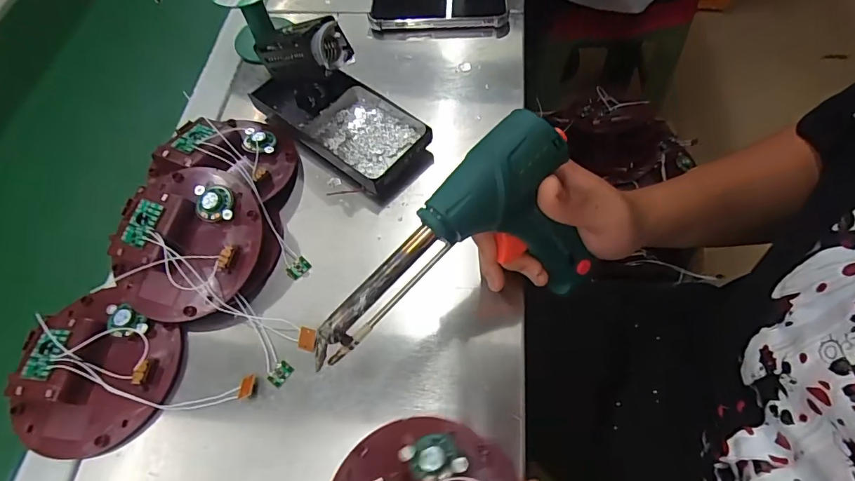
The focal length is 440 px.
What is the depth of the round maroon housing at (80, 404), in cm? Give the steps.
Endpoints: (9, 375), (180, 375)
True size ≈ 12.4 cm
Apparent size = 180 - 9 = 171 px
Depth = focal length × true size / apparent size = 440 × 12.4 / 171 = 31.9 cm
